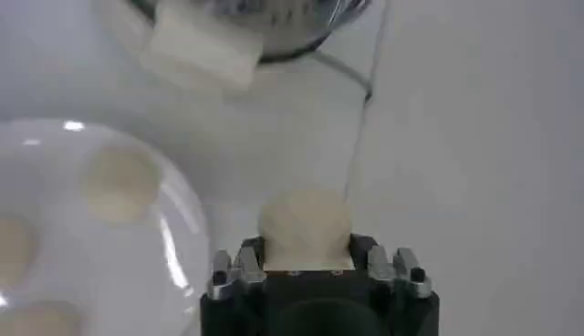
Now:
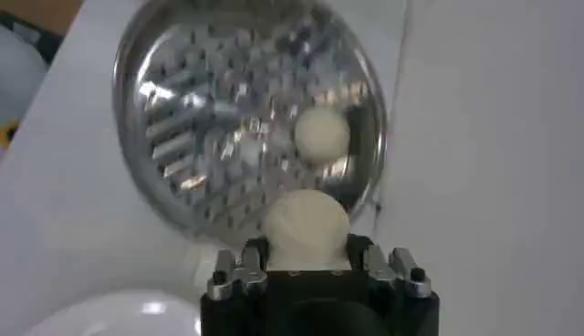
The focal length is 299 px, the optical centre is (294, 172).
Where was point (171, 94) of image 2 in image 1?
out of view
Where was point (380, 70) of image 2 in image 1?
out of view
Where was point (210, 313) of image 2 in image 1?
on the gripper
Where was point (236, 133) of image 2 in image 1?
out of view
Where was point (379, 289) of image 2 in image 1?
on the gripper
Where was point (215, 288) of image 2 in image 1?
on the gripper
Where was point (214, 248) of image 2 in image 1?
[183, 108]
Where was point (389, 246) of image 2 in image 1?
[376, 137]
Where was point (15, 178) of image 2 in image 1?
out of view
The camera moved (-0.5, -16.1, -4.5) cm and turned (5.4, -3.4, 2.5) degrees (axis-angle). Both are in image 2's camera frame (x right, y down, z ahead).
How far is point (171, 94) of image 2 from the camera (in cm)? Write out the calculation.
In image 1: out of view, so can't triangulate
Estimated depth ≈ 33.1 cm
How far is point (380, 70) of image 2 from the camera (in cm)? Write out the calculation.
In image 1: out of view, so can't triangulate
Estimated depth ≈ 68.0 cm
